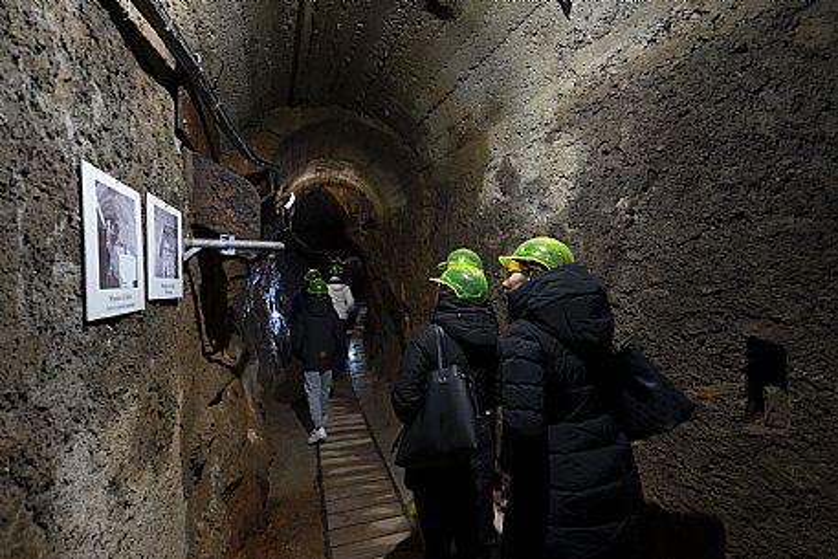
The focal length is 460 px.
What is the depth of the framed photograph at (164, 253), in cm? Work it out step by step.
Edges: (156, 196), (158, 300)
True size ≈ 37.5 cm
Apparent size = √((158 − 156)² + (300 − 196)²) = 104 px
Distance from the camera = focal length × true size / apparent size = 460 × 37.5 / 104 = 165.9 cm
